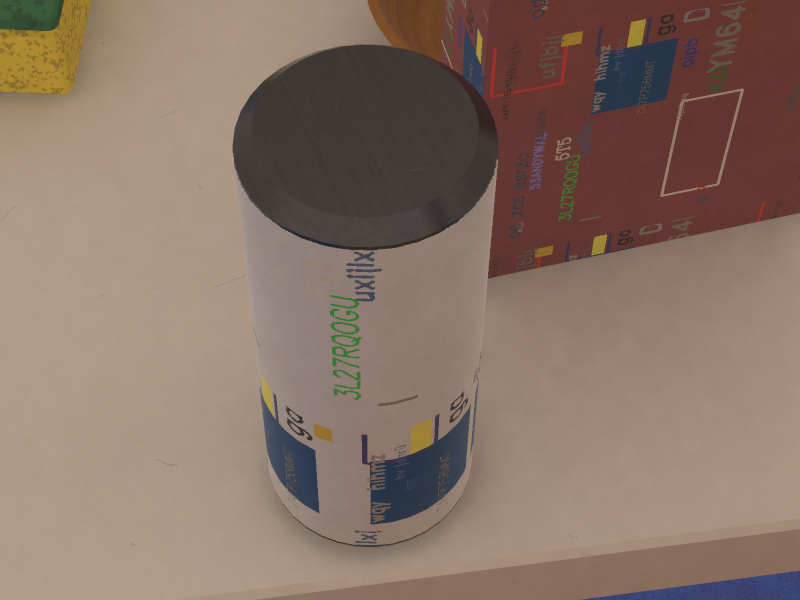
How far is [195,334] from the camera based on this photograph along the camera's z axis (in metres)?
0.461

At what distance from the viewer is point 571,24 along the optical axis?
394mm

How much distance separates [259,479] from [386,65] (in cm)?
14.0

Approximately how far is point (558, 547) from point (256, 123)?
0.153 m

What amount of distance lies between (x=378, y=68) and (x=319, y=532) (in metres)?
0.135

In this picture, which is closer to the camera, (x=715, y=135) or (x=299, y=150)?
(x=299, y=150)

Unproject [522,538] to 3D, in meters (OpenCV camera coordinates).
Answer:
(0.031, 0.061, 0.426)

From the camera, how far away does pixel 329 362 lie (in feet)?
1.153

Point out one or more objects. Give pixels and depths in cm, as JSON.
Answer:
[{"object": "can", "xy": [367, 283], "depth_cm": 32.6}]

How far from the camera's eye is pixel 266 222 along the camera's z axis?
323 mm

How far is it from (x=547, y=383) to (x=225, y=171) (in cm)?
11.8

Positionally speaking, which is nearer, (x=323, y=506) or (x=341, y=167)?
(x=341, y=167)

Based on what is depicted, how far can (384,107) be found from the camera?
0.332 metres

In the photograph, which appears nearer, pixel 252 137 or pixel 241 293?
pixel 252 137

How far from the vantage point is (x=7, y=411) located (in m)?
0.446

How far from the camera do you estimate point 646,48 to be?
1.340 ft

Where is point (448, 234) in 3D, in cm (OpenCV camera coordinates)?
(0.9, -1.3, 32.2)

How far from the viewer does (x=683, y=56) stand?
0.415 meters
